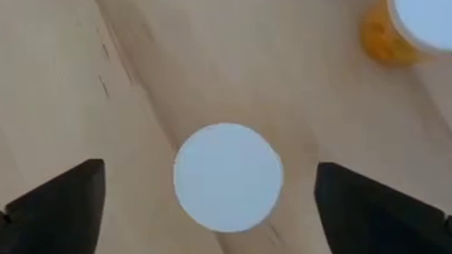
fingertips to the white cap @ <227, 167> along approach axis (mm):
58
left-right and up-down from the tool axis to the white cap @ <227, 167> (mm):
9 right / 25 down
